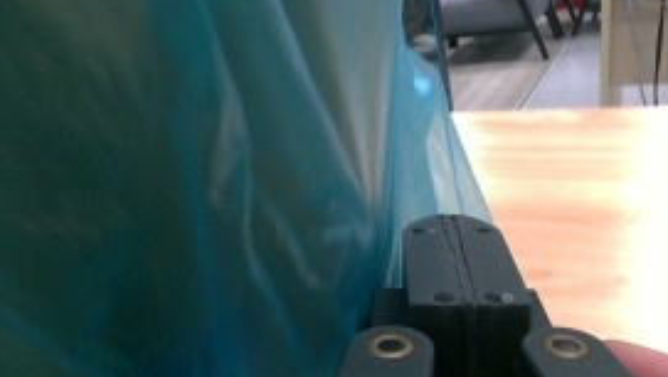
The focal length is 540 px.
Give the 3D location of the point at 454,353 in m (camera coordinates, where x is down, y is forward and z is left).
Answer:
(0.025, 0.079, -0.019)

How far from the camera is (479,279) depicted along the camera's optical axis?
0.280ft

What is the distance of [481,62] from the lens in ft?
10.55

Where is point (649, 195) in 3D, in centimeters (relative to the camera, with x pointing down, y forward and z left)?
(0.4, 29.7, -18.7)

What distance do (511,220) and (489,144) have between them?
123 mm

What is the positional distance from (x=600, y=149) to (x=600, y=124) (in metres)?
0.05

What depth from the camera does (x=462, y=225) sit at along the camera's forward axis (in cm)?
12.2

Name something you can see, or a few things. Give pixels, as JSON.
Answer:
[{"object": "bag", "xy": [102, 181]}]

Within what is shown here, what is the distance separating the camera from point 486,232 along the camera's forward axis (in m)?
0.11

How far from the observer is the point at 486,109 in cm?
245.6

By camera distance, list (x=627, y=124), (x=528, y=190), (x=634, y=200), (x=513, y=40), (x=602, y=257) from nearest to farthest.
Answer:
(x=602, y=257) < (x=634, y=200) < (x=528, y=190) < (x=627, y=124) < (x=513, y=40)

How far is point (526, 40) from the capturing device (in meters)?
3.50

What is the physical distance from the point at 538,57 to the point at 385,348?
3.34 metres

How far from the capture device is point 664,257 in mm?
243

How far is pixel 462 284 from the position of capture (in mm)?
85

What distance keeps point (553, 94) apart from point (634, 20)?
115.8 cm

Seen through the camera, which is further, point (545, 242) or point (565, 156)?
point (565, 156)

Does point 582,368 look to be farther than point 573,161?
No
